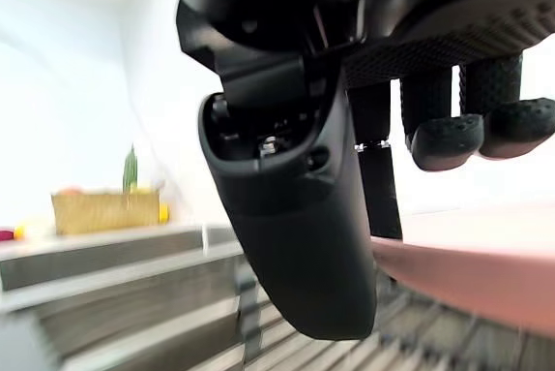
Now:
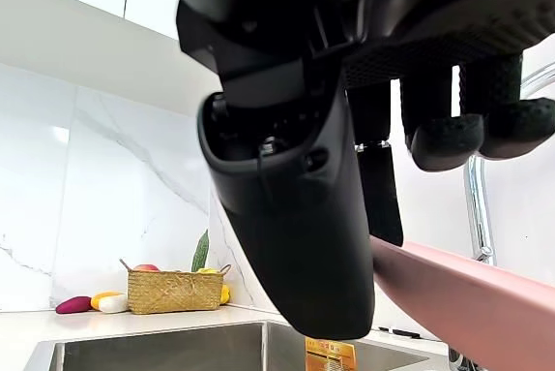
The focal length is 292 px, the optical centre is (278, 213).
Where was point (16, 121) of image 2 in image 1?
out of view
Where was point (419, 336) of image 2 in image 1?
hidden
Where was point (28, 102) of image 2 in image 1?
out of view
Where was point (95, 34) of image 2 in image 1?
out of view
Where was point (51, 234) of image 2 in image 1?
out of view
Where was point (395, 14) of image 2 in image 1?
on the gripper
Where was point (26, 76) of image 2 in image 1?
out of view
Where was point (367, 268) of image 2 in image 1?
on the gripper
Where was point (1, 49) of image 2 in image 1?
out of view
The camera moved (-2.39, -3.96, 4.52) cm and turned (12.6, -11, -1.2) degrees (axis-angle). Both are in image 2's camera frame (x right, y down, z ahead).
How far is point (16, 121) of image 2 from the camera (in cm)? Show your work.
Match in image 1: out of view, so can't triangulate
Estimated depth ≈ 86.7 cm
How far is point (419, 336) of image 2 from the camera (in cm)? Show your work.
Match in image 1: hidden, so can't triangulate
Estimated depth ≈ 49.5 cm
